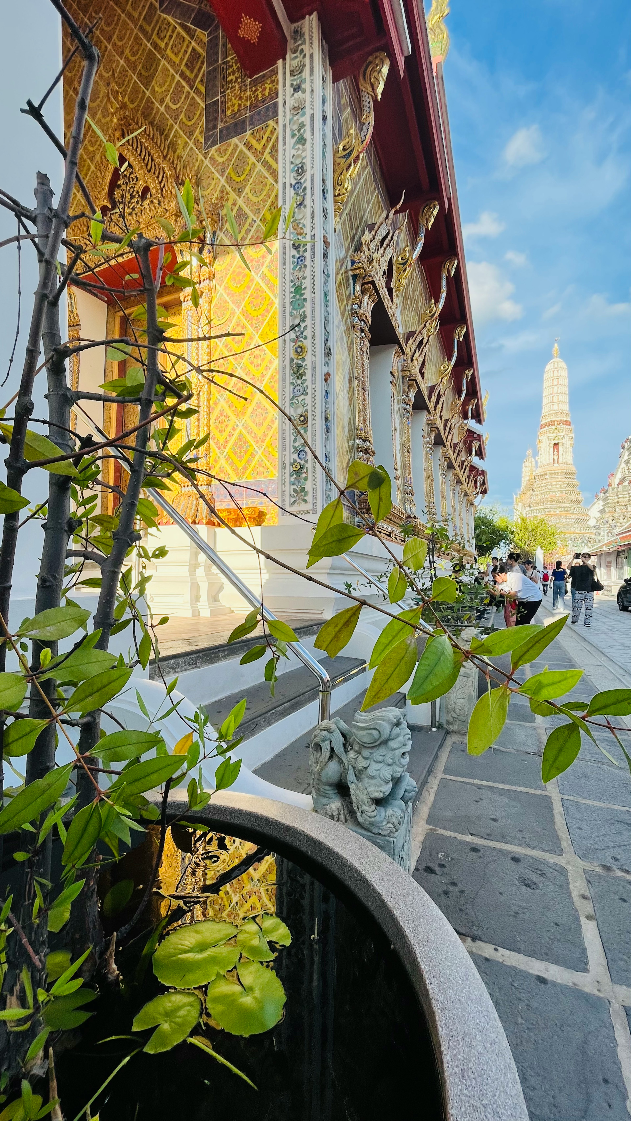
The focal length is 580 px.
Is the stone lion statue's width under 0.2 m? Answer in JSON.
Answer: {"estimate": false}
